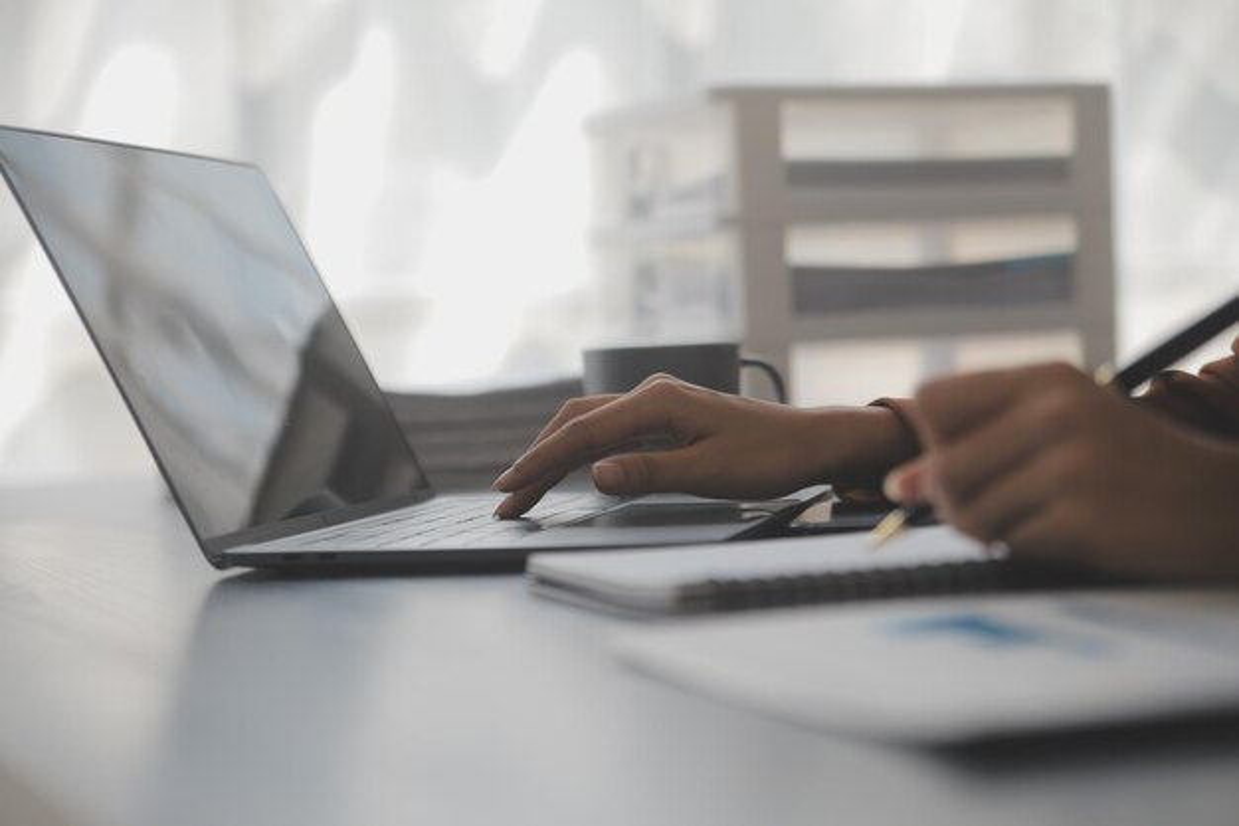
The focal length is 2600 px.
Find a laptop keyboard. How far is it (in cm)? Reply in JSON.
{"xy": [446, 525], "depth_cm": 122.8}
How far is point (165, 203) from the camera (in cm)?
129.0
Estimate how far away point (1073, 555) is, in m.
0.87
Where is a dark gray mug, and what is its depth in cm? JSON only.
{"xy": [673, 363], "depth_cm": 145.5}
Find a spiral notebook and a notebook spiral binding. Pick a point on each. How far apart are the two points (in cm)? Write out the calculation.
Spiral notebook: pixel (784, 573), depth ≈ 91.8 cm
Notebook spiral binding: pixel (881, 583), depth ≈ 89.9 cm
Gap across the image ≈ 3.2 cm
Depth gap = 91.8 - 89.9 = 1.9 cm
Distance = √(gap across the image² + depth gap²) = √(3.2² + 1.9²) = 3.7 cm
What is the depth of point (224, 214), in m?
1.34
